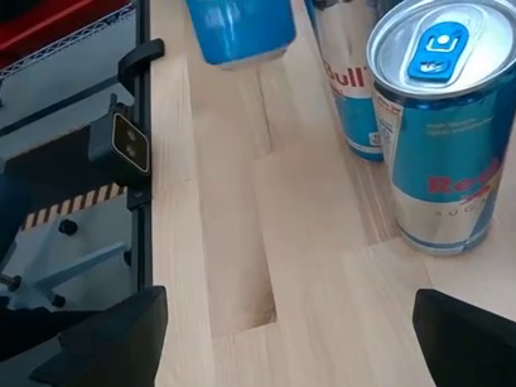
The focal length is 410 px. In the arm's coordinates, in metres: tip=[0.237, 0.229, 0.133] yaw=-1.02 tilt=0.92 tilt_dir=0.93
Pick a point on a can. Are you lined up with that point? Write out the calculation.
Can: pixel (449, 46)
Going straight down, the gripper lands at: (382, 371)
Gap right in the picture ≈ 0.055 m
Gap up in the picture ≈ 0.086 m
Picture right, in the arm's axes = (cos(yaw), sin(yaw)) = (cos(-1.02), sin(-1.02)) = (0.523, -0.852)
Picture up, in the arm's axes = (-sin(yaw), cos(yaw)) = (0.852, 0.523)
Move = gap right × picture right + gap up × picture up = 0.055 × (0.523, -0.852) + 0.086 × (0.852, 0.523) = (0.102, -0.002) m
Goal = tip + move = (0.237, 0.229) + (0.102, -0.002) = (0.339, 0.227) m
Length of the move = √(0.102² + (-0.002)²) = 0.102 m
Lined up (within 0.02 m)? 0.102 ≥ 0.02, so no
